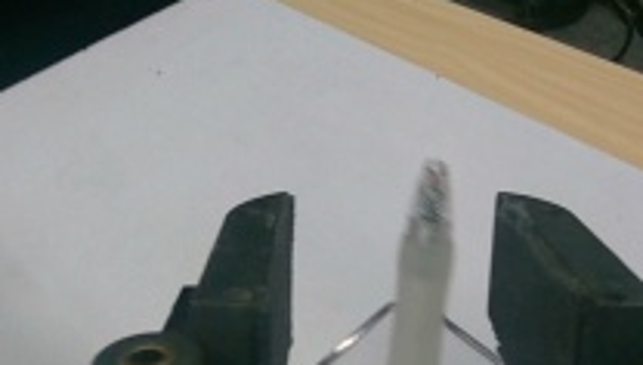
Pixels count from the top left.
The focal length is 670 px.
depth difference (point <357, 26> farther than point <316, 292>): 18.5 centimetres
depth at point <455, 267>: 28.1 centimetres
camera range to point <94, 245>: 31.6 centimetres
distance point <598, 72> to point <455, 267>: 18.8 centimetres
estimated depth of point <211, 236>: 31.1 centimetres
